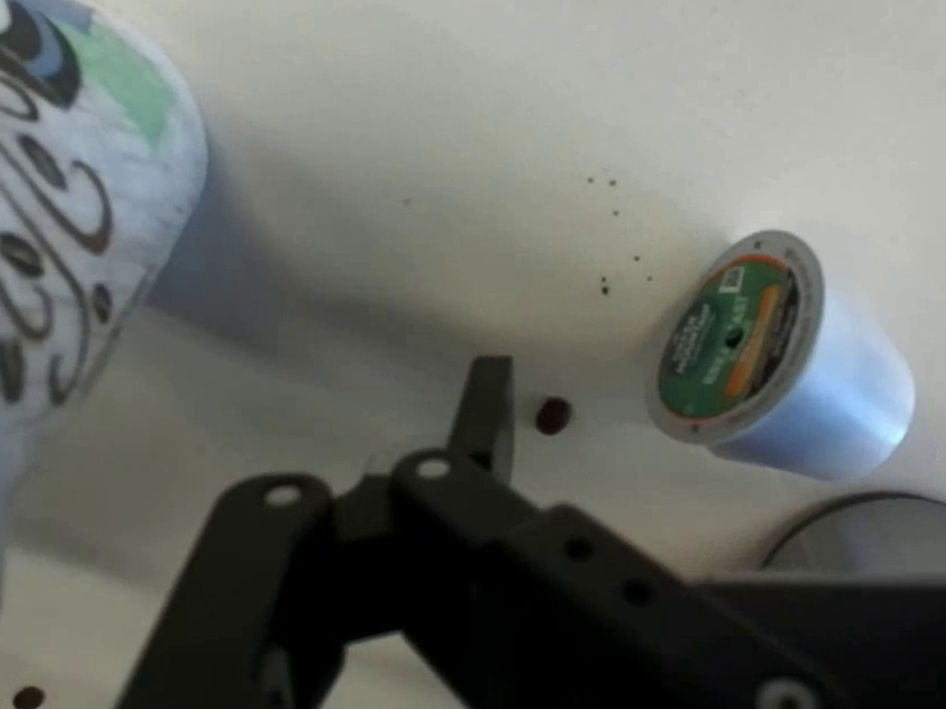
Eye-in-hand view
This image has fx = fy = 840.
Edge to edge, the coffee pod located at [791, 380] spans 5.5 cm.
Between the coffee pod located at [791, 380] and the loose bean located at [553, 415], the one closer to the camera is the coffee pod.
From the loose bean located at [553, 415] to the coffee pod located at [791, 380] it is 7.6 cm.
